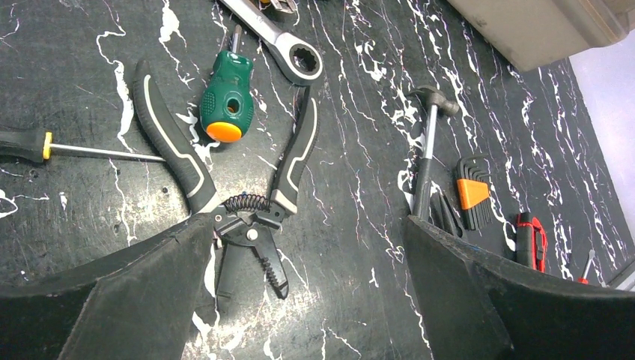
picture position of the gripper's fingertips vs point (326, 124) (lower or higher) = lower
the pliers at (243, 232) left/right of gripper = left
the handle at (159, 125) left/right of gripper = left
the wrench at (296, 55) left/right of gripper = left
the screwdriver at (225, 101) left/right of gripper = left
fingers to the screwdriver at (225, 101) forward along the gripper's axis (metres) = 0.08
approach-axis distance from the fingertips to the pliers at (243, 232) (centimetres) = 3
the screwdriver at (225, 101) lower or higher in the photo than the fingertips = higher
